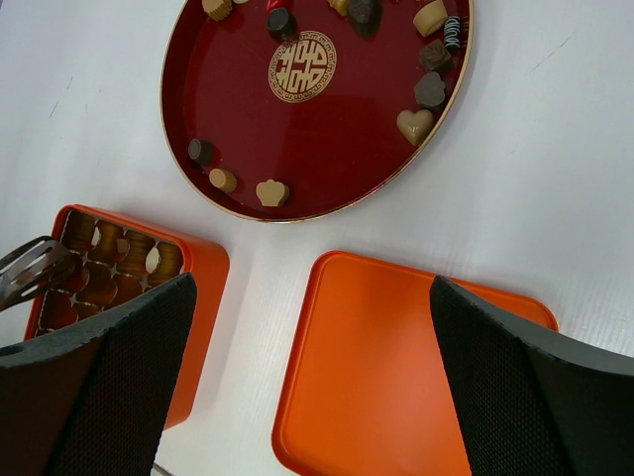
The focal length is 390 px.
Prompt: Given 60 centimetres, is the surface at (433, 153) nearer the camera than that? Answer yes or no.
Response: Yes

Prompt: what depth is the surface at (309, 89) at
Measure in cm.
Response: 35.4 centimetres from the camera.

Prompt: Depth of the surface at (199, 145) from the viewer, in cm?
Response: 37.9 centimetres.

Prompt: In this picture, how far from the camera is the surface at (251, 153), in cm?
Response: 37.3 centimetres.

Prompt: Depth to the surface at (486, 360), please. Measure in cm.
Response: It's roughly 10.0 centimetres from the lens.

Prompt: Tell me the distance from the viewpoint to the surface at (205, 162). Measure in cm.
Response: Roughly 38.7 centimetres from the viewpoint.

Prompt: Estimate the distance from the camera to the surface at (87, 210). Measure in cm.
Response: Roughly 37.7 centimetres.

